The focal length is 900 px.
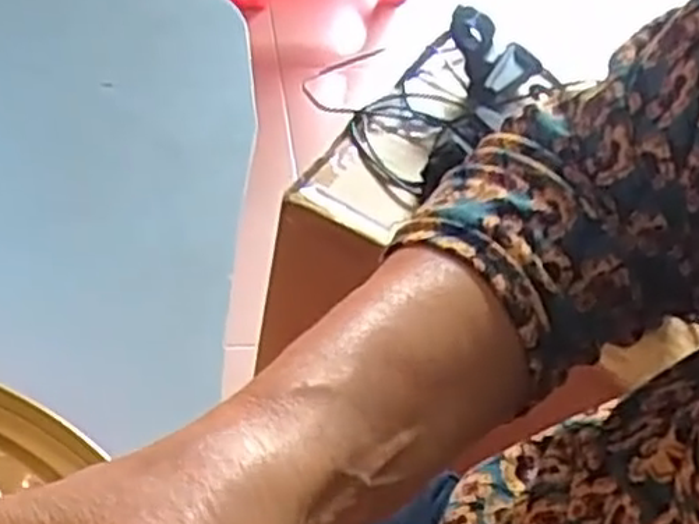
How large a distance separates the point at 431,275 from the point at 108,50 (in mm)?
244

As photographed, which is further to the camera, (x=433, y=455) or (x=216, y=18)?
(x=216, y=18)

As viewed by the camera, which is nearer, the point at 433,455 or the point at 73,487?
the point at 73,487

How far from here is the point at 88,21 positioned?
0.464m

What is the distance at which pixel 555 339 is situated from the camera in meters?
0.327

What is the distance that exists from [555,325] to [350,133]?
0.516 metres

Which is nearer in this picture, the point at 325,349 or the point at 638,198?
the point at 325,349

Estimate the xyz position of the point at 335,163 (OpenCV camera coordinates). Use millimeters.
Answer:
(-14, -84, 788)

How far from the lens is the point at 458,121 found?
2.700ft

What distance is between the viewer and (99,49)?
1.497 feet

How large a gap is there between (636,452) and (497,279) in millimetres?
84

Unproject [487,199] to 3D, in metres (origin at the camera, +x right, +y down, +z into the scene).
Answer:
(0.047, -0.022, 0.333)

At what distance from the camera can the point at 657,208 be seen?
33.0cm

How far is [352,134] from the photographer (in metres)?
0.820

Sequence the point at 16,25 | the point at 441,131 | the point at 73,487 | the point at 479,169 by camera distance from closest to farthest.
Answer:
1. the point at 73,487
2. the point at 479,169
3. the point at 16,25
4. the point at 441,131

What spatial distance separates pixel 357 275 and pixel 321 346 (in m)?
0.513

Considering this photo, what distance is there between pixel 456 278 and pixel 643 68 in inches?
3.82

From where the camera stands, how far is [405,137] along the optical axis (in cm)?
83.3

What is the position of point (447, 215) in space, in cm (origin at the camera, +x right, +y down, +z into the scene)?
(3.3, -1.6, 32.6)

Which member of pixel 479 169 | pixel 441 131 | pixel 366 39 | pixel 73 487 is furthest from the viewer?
pixel 366 39

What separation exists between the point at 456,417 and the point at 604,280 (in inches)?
3.39

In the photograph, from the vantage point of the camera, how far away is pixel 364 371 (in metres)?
0.251

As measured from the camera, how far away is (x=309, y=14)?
5.790 feet
